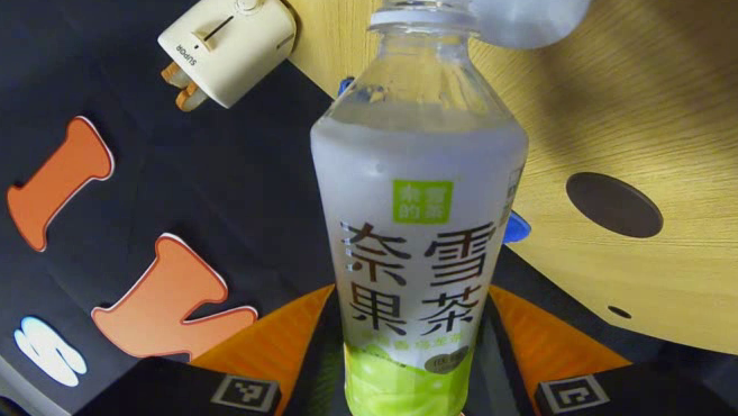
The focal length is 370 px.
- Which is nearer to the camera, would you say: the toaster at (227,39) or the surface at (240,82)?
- The toaster at (227,39)
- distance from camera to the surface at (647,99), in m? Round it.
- About 0.12 metres
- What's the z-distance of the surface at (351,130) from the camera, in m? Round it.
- About 0.08 metres
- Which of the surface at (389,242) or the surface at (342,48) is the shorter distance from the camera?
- The surface at (389,242)
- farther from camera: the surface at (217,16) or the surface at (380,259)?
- The surface at (217,16)
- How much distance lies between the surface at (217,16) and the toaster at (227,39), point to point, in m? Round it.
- About 0.03 metres
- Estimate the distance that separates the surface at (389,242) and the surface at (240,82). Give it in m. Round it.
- About 0.29 metres
